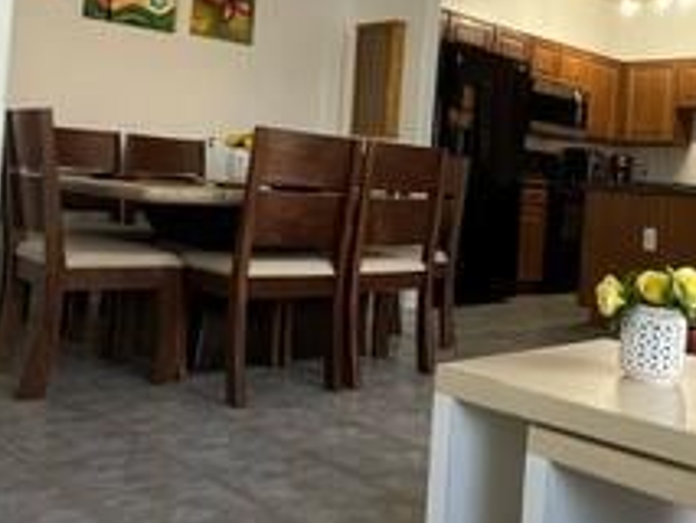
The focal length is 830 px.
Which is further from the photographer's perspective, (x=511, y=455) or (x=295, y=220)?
(x=295, y=220)

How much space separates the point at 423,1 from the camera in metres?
4.62

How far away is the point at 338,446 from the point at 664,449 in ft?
4.52

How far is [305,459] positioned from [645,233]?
278 centimetres

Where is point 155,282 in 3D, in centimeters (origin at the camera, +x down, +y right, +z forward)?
(6, -61, 304)

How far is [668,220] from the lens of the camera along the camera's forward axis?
4304 millimetres

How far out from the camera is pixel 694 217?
4.18 metres

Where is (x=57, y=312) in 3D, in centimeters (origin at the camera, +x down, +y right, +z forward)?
(14, -85, 284)

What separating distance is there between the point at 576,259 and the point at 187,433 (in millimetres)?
4264

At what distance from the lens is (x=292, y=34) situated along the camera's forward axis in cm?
490

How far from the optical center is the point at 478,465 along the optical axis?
1.62m

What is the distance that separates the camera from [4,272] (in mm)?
3448

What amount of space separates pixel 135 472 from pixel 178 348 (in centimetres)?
88

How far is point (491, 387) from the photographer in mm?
1501

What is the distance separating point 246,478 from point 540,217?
410 centimetres

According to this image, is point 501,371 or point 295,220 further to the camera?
point 295,220

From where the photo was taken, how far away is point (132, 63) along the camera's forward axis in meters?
4.39

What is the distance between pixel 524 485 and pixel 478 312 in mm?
3535

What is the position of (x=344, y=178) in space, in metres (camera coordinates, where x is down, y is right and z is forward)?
(-0.30, 0.02, 2.94)

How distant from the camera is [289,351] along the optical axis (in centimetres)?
346

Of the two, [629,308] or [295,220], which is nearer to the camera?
[629,308]
